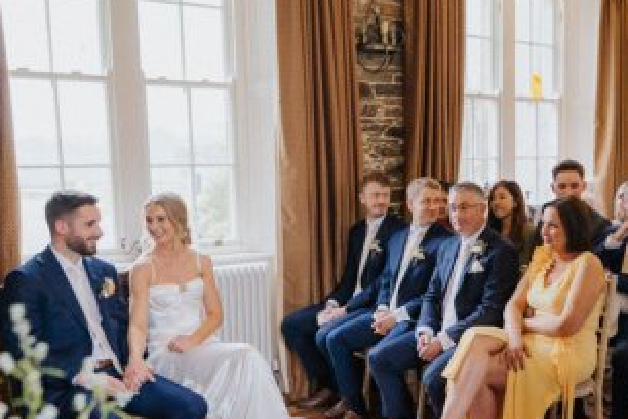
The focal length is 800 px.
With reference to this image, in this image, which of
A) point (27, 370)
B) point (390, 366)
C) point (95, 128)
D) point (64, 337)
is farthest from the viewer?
point (95, 128)

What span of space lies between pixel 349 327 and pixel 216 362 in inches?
36.8

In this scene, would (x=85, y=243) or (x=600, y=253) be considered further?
(x=600, y=253)

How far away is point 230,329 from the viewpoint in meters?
4.65

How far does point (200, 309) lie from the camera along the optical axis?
3.70 meters

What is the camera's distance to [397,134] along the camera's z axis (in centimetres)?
525

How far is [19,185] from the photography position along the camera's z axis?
4.12 meters

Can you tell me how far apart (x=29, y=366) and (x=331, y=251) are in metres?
4.02

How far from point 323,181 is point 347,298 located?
71cm

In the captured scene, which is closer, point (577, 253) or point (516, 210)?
point (577, 253)

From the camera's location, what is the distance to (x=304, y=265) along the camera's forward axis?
4.80 metres

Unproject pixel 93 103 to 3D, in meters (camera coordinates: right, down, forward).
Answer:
(-1.18, -0.56, 4.56)

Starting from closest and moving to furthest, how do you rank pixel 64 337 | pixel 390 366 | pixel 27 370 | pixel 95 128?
pixel 27 370 < pixel 64 337 < pixel 390 366 < pixel 95 128

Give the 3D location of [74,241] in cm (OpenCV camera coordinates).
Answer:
(-94, 13, 332)

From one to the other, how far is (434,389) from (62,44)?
264cm

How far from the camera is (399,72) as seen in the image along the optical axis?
5226 mm

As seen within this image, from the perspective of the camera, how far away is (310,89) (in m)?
4.78

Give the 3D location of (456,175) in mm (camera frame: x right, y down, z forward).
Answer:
(963, -228, 5356)

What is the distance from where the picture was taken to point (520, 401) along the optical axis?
3219mm

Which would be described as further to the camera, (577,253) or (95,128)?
(95,128)

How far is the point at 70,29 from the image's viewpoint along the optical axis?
14.7ft

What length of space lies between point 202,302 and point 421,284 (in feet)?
3.91

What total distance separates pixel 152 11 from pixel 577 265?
2.83 metres
